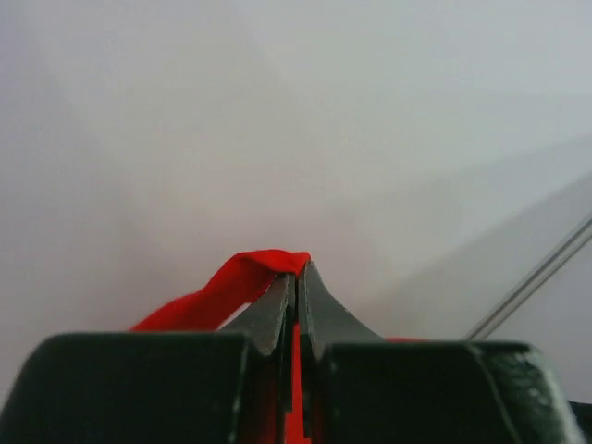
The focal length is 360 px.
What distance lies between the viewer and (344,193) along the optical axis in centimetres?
48.6

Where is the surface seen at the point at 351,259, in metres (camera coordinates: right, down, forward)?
(0.080, 0.057, 0.575)

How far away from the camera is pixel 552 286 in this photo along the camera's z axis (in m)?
0.776

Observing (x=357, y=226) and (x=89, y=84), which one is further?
(x=357, y=226)

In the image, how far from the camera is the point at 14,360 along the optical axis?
483 millimetres

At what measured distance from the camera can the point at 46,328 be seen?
46.6 cm

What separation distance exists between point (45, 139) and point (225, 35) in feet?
0.623

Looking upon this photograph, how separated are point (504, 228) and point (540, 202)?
76mm

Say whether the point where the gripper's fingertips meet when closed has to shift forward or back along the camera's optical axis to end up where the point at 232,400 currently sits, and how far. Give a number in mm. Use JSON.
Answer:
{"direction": "back", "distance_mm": 117}

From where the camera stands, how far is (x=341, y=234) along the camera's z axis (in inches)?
20.99

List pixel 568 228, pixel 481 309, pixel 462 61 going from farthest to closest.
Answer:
pixel 481 309 > pixel 568 228 > pixel 462 61

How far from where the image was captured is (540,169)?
0.589 metres

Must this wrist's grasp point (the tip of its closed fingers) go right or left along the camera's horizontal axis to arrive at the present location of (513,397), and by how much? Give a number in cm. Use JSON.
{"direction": "right", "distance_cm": 2.0}

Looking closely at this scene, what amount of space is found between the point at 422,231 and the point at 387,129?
213 millimetres

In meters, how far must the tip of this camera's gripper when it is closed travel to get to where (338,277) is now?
0.452

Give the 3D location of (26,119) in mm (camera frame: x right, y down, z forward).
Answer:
(-242, -91, 315)

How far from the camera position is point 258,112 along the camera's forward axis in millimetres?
380

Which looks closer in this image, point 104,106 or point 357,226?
point 104,106

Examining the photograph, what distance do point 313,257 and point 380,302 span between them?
213 millimetres

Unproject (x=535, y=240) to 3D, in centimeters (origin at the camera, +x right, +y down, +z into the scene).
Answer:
(46.7, 3.3, 71.7)

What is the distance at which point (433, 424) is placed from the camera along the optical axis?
0.095ft

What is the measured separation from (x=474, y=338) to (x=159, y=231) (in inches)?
31.28

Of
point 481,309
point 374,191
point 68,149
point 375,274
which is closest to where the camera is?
point 68,149

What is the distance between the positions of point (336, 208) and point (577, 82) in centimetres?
38.1

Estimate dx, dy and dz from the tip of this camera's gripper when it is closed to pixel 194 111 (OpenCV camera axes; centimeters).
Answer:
(-10.4, -13.0, 20.9)

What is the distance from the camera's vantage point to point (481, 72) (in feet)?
1.438

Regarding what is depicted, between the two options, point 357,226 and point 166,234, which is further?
point 357,226
